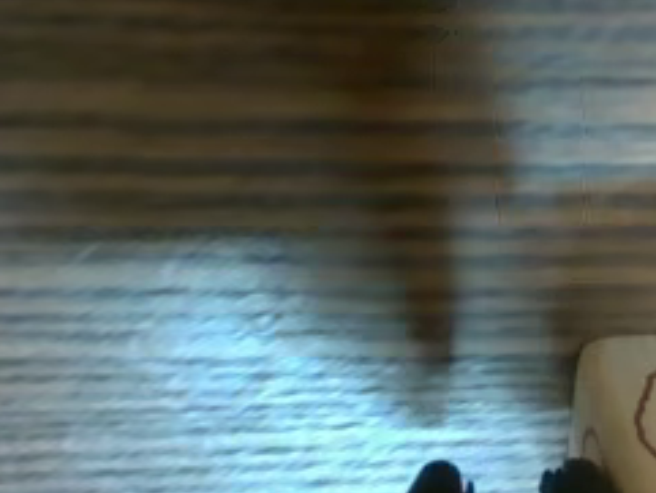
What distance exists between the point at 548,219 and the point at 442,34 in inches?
0.91

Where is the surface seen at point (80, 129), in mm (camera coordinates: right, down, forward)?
(-22, -11, 86)

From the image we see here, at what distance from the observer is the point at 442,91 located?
8.3 cm

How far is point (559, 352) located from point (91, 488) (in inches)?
2.23

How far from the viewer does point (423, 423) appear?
10.5 cm

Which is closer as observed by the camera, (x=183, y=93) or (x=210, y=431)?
(x=183, y=93)

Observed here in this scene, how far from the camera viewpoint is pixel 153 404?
0.104 m

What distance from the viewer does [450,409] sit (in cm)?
10.4

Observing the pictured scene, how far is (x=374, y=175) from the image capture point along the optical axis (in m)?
0.088

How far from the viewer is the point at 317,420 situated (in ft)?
0.346

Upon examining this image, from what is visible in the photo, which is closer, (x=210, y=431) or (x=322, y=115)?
(x=322, y=115)

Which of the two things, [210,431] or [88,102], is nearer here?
[88,102]

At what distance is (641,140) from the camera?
3.33 inches

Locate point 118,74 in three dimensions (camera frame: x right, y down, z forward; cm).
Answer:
(-1.8, -1.5, 8.3)

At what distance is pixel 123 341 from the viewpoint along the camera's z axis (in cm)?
10.0

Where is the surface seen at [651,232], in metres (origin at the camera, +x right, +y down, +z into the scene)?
(0.035, -0.001, 0.091)

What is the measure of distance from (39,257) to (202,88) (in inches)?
0.98

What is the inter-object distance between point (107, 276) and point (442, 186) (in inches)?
1.38

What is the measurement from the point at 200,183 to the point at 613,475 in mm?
51

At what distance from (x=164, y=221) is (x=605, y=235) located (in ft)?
0.148

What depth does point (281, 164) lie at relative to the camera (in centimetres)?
8.8
